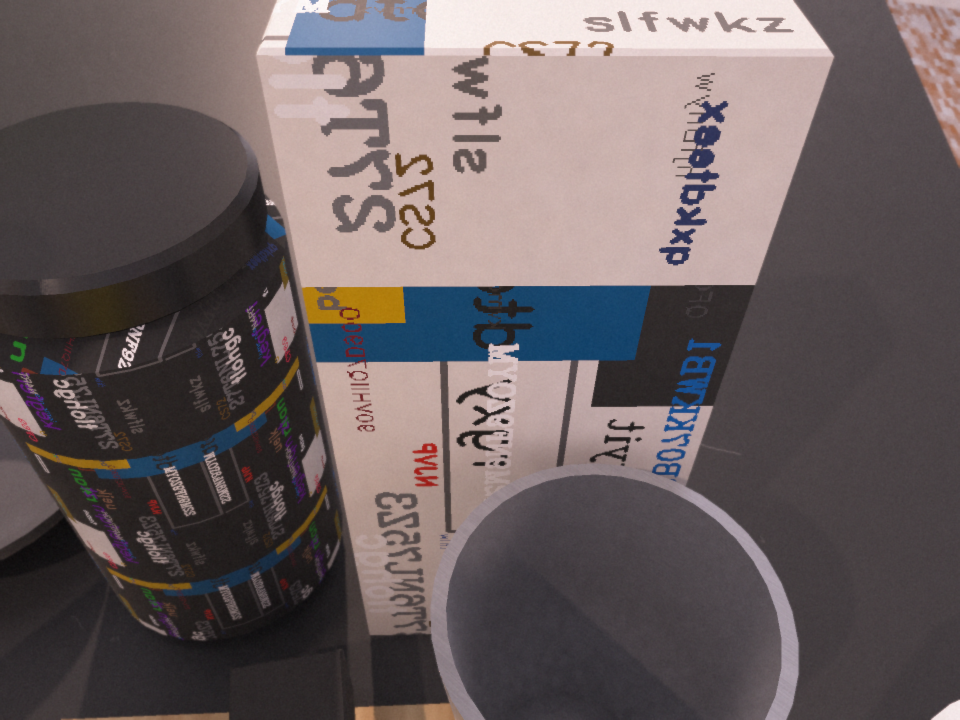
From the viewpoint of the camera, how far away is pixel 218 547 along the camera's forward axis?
0.208m

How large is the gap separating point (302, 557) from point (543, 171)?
0.155 metres

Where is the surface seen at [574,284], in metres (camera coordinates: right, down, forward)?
(0.017, -0.014, 0.146)

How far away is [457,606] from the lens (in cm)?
16.3

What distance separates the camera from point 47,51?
0.527 m

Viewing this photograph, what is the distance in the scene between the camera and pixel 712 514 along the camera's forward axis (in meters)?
0.165

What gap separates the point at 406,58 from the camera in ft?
0.375

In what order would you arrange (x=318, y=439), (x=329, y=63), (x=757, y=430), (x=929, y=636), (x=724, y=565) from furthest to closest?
(x=757, y=430)
(x=929, y=636)
(x=318, y=439)
(x=724, y=565)
(x=329, y=63)

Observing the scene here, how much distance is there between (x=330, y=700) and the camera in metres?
0.205

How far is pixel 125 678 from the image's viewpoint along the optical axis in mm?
239

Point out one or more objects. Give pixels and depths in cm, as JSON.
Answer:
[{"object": "jar", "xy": [164, 364], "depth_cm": 16.1}]

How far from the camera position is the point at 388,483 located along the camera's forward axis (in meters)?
0.190

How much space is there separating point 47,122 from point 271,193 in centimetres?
23.6

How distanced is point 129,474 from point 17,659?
0.361 feet

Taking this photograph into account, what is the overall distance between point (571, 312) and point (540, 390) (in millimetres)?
23

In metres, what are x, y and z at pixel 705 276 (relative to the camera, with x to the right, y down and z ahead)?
(0.041, -0.015, 0.145)

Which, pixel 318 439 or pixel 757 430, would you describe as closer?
pixel 318 439

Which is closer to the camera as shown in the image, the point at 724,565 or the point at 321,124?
the point at 321,124
